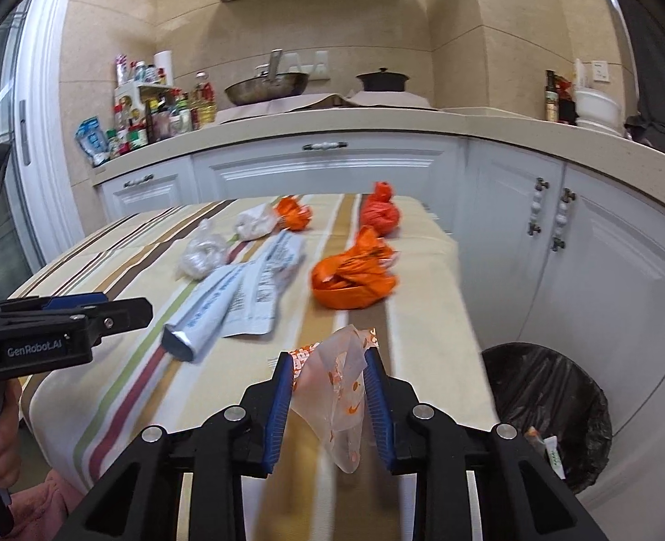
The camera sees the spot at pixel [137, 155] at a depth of 0.66 metres.
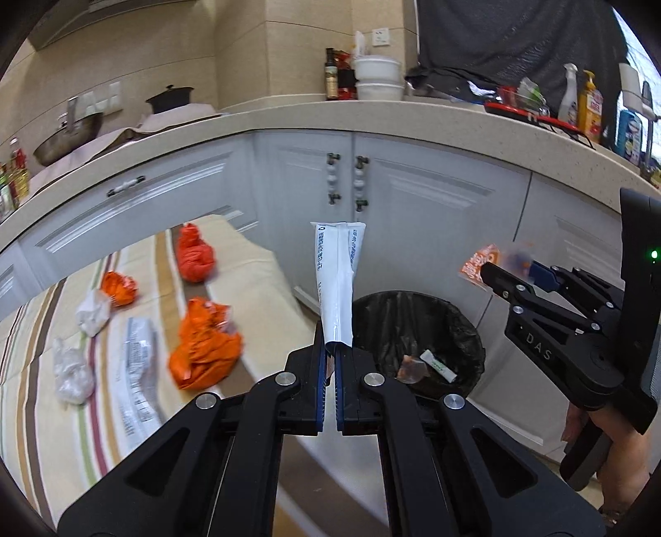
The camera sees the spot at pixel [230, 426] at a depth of 0.06 metres.
